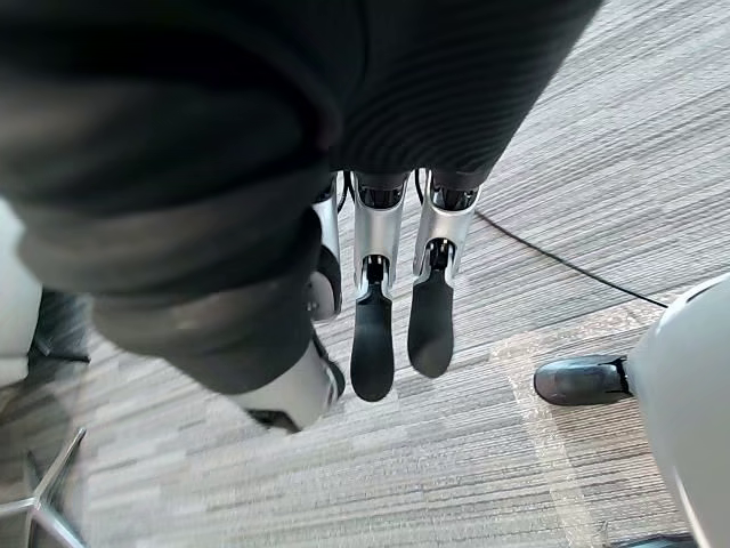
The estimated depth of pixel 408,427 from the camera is 61.2 centimetres.
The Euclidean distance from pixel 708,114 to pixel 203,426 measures 115.0 centimetres.
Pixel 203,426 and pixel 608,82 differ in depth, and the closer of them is pixel 608,82.
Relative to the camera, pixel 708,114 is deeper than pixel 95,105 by 46.8 centimetres.
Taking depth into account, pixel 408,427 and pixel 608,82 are 67.5 centimetres apart.
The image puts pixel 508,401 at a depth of 54.8 centimetres.
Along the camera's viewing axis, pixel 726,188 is 47.9 centimetres out.
